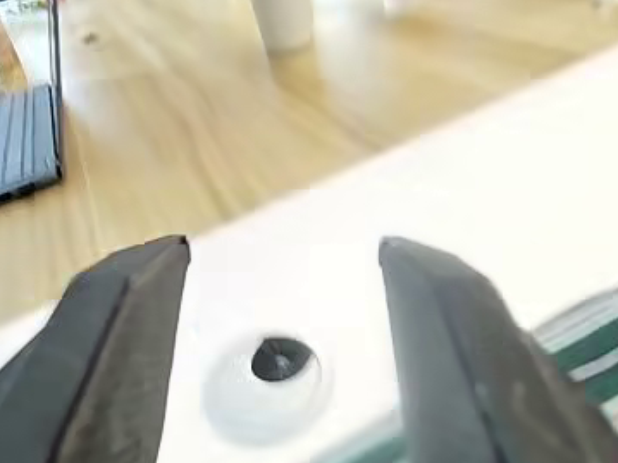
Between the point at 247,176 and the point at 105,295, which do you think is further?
the point at 247,176

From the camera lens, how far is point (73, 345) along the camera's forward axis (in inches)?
2.48

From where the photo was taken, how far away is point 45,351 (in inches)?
2.45

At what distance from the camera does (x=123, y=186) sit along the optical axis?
39.1 cm

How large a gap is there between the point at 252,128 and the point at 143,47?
1.139 feet

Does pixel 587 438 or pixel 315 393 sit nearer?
pixel 587 438

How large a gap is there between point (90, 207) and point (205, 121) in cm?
13.1

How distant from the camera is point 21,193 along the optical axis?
1.335 feet

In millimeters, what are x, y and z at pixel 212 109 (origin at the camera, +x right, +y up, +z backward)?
(-89, 113, -468)

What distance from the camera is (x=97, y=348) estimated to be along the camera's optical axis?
63 mm

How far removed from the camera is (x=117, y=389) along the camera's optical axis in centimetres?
6.5

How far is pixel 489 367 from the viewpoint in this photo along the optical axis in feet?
0.215

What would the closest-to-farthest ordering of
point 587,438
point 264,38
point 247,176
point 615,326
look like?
point 587,438 < point 615,326 < point 247,176 < point 264,38

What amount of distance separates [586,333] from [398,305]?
6.21 inches

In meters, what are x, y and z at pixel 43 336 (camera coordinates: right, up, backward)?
(-0.033, -0.013, -0.064)

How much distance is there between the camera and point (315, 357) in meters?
0.232

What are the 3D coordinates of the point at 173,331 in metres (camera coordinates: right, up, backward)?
(-0.024, -0.017, -0.090)

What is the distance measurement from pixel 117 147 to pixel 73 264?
0.158 meters

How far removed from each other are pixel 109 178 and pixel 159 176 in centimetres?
4.7

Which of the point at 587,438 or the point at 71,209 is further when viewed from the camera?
the point at 71,209

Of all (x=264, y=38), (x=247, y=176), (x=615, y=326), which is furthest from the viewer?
(x=264, y=38)

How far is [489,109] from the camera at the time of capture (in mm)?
357

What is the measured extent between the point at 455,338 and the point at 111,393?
0.143 ft
